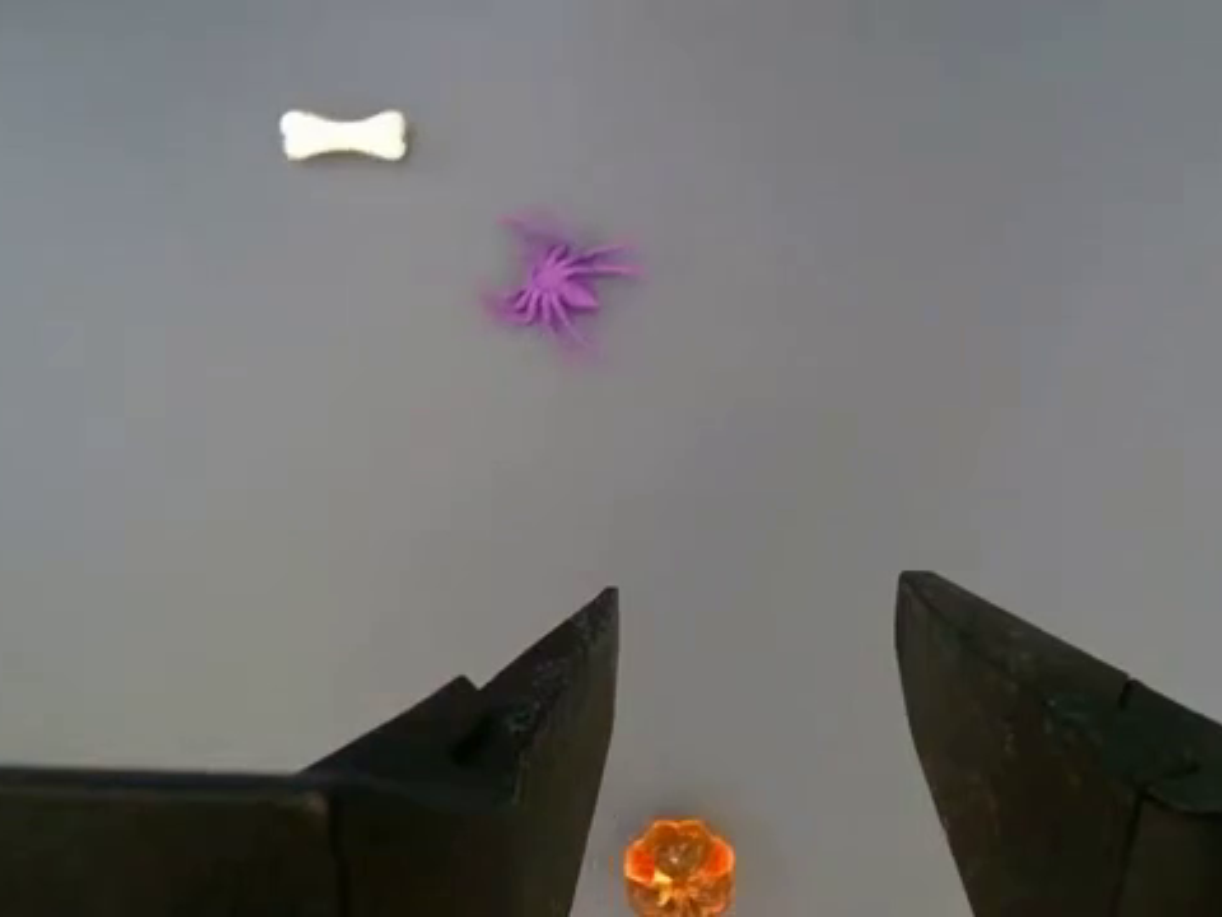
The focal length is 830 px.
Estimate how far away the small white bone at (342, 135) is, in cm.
16.9
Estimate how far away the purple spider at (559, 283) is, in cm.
18.3
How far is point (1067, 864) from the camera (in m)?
0.07
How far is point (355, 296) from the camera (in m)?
0.17
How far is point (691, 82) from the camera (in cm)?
17.6
